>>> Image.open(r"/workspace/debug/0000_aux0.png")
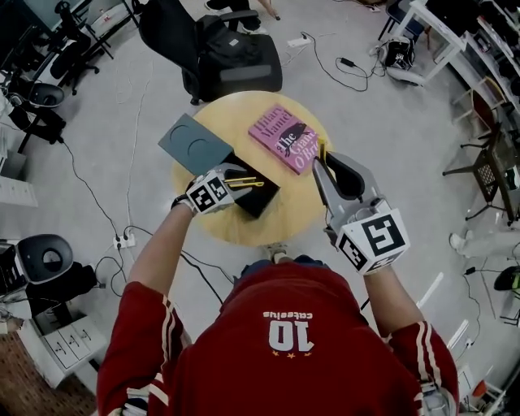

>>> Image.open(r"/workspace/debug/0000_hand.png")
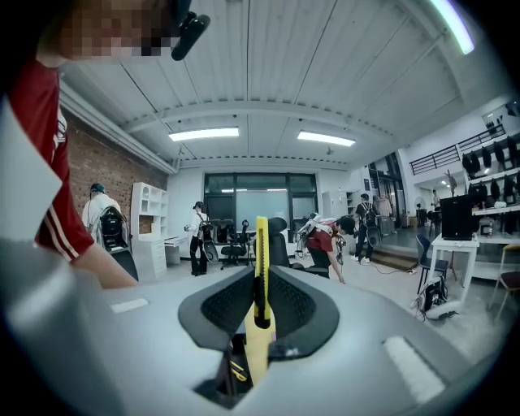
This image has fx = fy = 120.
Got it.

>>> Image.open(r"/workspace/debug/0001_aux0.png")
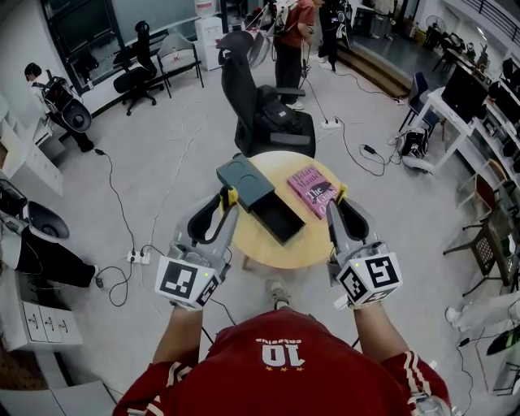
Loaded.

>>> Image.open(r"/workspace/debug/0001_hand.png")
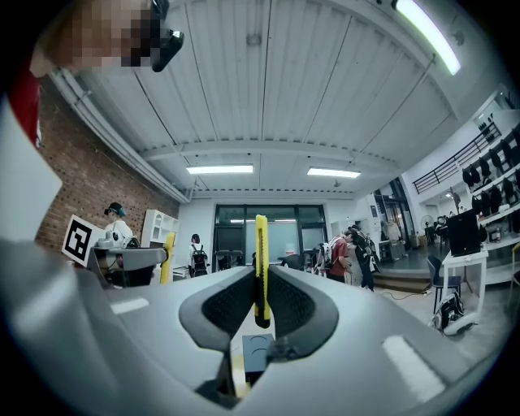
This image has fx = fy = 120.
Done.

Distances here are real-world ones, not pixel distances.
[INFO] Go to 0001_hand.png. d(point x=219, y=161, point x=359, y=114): 252 cm.
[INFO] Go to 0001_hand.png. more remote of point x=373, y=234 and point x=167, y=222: Point x=373, y=234.
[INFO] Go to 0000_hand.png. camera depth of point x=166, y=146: 227 cm.
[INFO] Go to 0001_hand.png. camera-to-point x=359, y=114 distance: 122 cm.
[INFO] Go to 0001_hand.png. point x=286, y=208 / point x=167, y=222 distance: 335 cm.
